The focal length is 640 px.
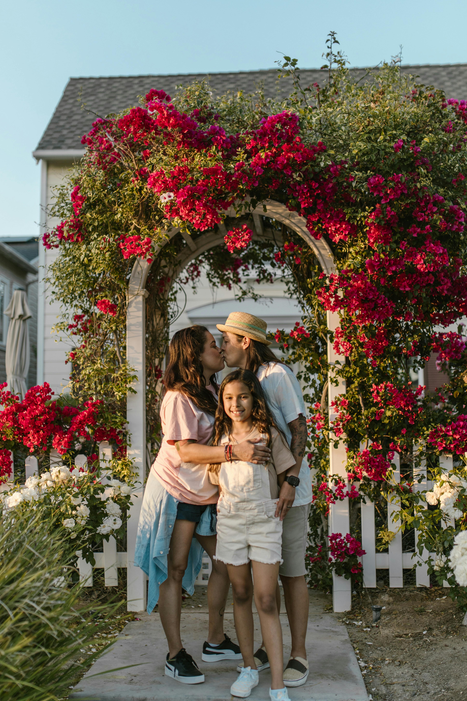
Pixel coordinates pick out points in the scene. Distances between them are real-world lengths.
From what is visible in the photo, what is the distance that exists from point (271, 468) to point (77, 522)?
1651 millimetres

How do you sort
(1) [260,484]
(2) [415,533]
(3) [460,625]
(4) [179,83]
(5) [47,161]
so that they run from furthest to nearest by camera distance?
(5) [47,161] > (4) [179,83] > (2) [415,533] > (3) [460,625] > (1) [260,484]

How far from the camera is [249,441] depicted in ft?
8.97

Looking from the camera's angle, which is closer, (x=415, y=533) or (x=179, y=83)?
(x=415, y=533)

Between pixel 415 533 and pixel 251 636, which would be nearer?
pixel 251 636

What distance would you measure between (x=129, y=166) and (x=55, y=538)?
8.28 feet

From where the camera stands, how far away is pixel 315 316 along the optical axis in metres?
4.54

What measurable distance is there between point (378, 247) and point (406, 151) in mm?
581

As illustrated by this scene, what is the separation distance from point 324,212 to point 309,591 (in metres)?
2.75

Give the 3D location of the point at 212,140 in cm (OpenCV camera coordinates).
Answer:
(-13, -129, 397)

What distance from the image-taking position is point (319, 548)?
4550 mm

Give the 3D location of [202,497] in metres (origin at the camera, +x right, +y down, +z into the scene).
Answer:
(-0.15, 0.69, 3.01)

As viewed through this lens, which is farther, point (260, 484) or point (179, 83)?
point (179, 83)

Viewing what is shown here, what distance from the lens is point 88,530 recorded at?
4.01m

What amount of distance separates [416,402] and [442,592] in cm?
125

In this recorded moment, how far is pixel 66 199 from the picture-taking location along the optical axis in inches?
182

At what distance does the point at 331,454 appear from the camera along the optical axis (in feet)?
13.7

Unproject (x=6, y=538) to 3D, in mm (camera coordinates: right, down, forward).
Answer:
(-898, 742, 2509)

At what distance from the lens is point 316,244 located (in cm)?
429

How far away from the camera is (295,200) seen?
4113mm

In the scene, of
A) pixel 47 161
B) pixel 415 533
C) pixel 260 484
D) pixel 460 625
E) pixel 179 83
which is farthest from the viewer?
pixel 47 161

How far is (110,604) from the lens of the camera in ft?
13.5

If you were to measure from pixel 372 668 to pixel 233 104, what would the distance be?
11.2 ft
